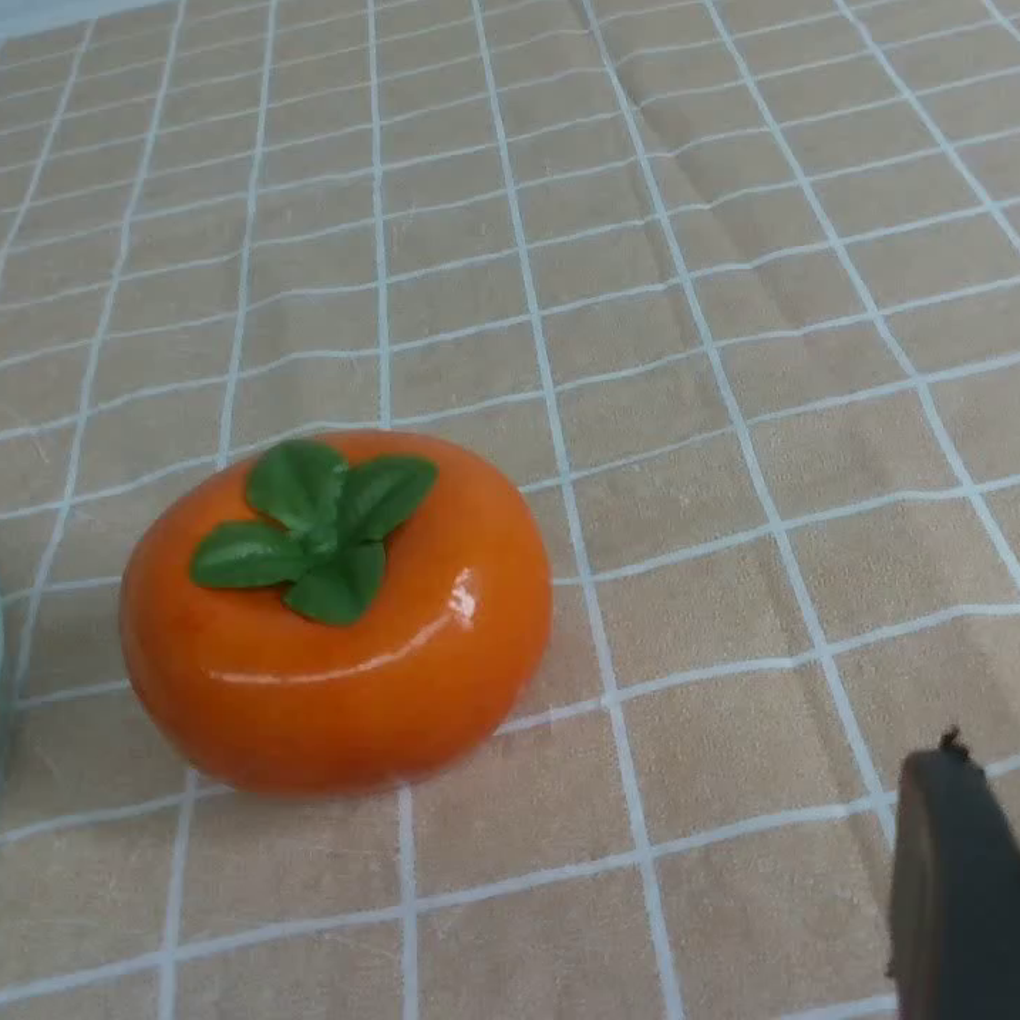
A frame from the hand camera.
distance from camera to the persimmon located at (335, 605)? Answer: Somewhere near 24.8cm.
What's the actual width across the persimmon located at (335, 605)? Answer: About 8.7cm, judging by the image.
